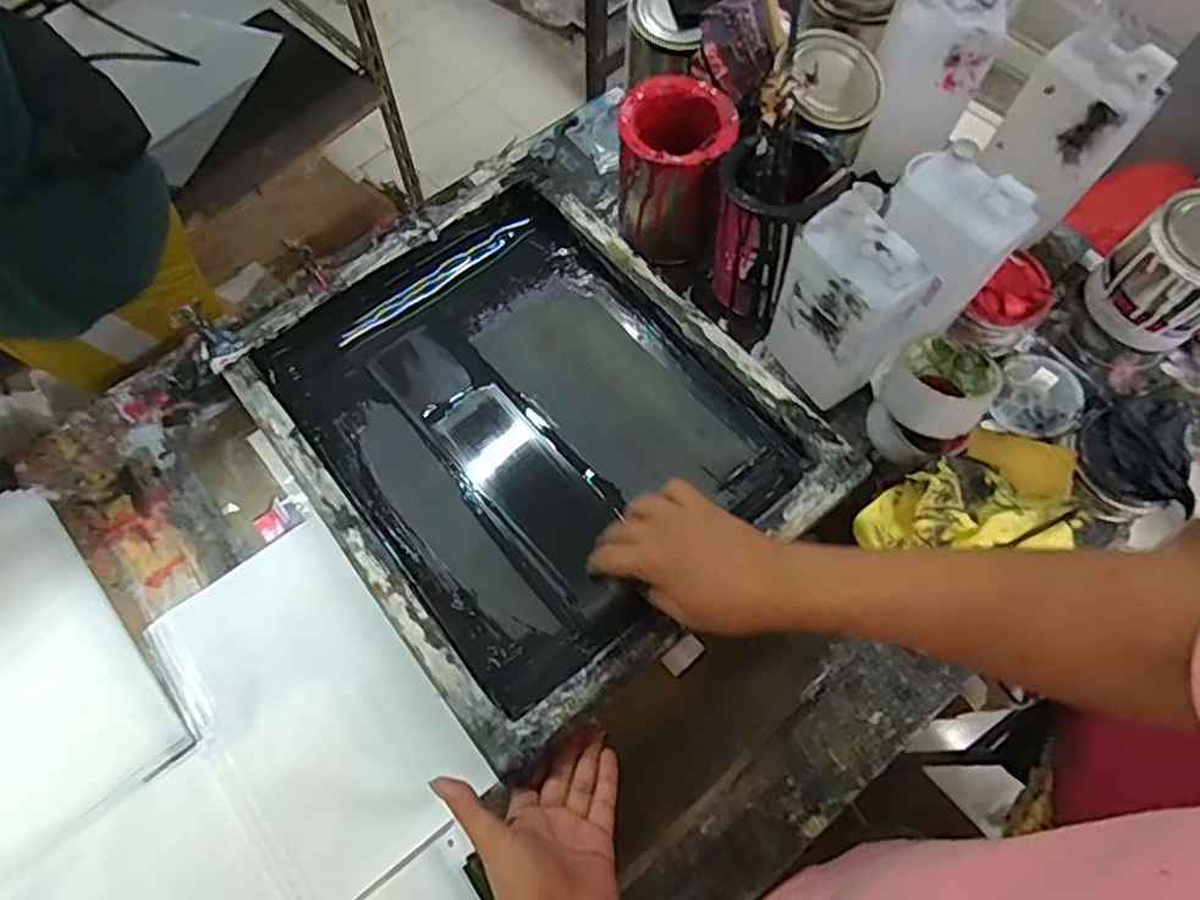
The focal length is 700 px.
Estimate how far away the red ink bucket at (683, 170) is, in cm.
70.3
